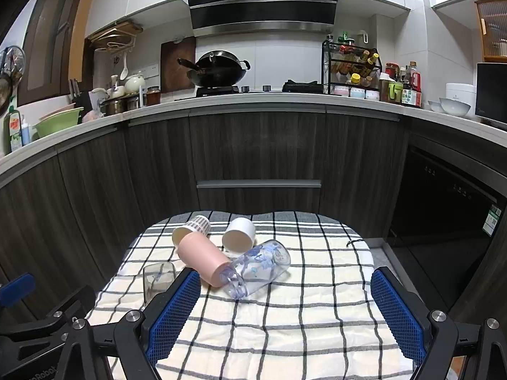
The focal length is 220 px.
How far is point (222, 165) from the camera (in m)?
0.96
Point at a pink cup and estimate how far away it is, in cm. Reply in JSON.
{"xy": [197, 252], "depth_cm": 38.2}
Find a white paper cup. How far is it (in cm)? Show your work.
Position in the image: (239, 237)
Endpoints: (231, 251), (249, 219)
Apparent size = √((249 − 231)² + (251 − 219)²) = 37 px
Real size ≈ 8.0 cm
Distance from the camera = focal length × real size / apparent size = 220 × 8.0 / 37 = 47.6 cm
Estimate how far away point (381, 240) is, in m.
1.19
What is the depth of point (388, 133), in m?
0.90
